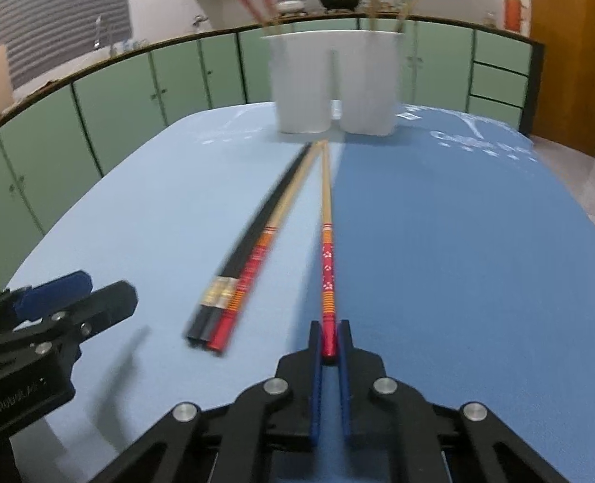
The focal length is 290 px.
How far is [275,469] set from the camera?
0.273 feet

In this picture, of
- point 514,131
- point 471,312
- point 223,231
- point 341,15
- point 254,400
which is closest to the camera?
point 254,400

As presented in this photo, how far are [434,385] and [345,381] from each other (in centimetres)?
5.1

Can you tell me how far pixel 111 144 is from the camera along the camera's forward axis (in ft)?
3.983

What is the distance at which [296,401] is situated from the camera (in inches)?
2.75

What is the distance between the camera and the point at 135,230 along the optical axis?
21.8 centimetres

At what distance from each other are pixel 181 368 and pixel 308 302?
7.1 cm

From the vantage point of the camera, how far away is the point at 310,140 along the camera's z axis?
308mm

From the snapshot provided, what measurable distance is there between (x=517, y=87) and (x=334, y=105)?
173.6cm

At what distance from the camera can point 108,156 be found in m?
1.224

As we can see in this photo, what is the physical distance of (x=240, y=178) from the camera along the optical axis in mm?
254

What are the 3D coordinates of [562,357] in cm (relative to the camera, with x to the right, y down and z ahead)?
(13.1, 5.7, 9.0)

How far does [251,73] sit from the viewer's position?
77.45 inches

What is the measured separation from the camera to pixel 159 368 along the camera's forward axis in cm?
12.1

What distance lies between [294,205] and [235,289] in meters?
0.085

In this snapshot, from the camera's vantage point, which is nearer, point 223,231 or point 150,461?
point 150,461

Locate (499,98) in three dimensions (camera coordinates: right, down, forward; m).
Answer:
(1.225, -0.933, 1.325)

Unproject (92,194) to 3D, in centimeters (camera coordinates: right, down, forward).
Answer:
(-26.5, -6.4, 30.1)

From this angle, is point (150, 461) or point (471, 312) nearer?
point (150, 461)

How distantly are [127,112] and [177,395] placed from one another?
5.235 ft

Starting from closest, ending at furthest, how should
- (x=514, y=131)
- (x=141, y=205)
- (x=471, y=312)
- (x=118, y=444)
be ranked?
(x=118, y=444) → (x=471, y=312) → (x=141, y=205) → (x=514, y=131)

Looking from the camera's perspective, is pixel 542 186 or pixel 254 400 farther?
pixel 542 186

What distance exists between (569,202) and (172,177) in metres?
0.403
